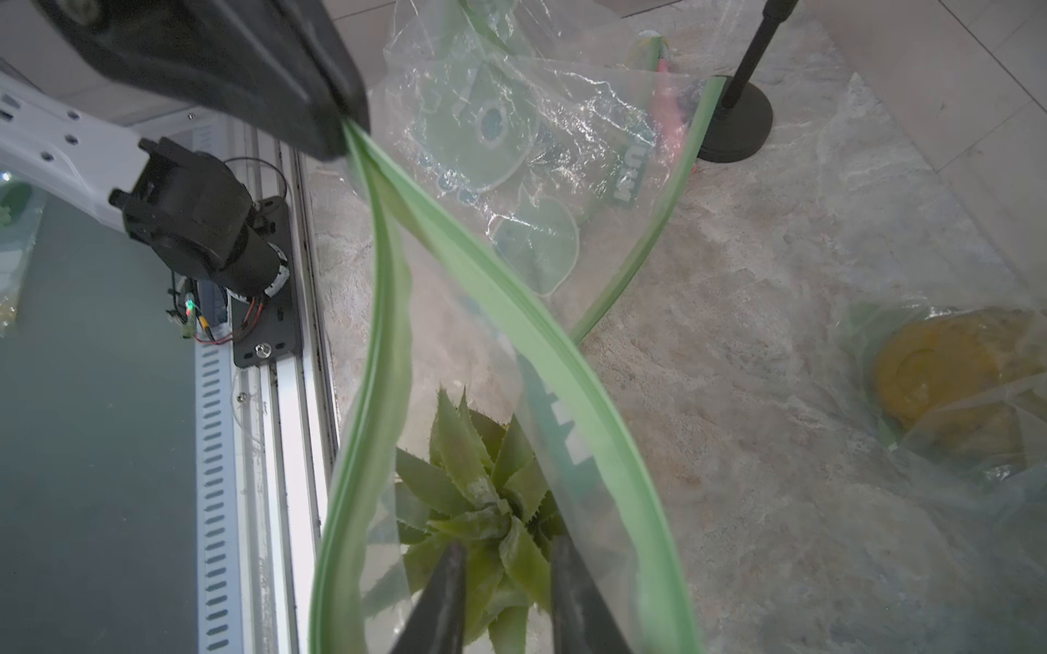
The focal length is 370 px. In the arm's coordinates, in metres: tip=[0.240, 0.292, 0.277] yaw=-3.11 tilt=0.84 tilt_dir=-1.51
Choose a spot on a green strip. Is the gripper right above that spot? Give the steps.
Green strip: pixel (706, 103)
Going straight down, the gripper lands at: (518, 517)
Gap right in the image ≈ 0.155 m
Gap up in the image ≈ 0.292 m
Image right, in the arm's axes = (cos(yaw), sin(yaw)) = (cos(-3.11), sin(-3.11)) = (-1.000, -0.032)
Image up, in the arm's axes = (-sin(yaw), cos(yaw)) = (0.032, -1.000)
Move = gap right * image right + gap up * image up = 0.155 * (-1.000, -0.032) + 0.292 * (0.032, -1.000) = (-0.146, -0.297) m
Target = tip + move = (0.240, 0.292) + (-0.146, -0.297) = (0.094, -0.005) m
Length of the move = sqrt((-0.146)^2 + (-0.297)^2) = 0.331 m
Lined up (within 0.02 m)? 0.331 >= 0.02, so no
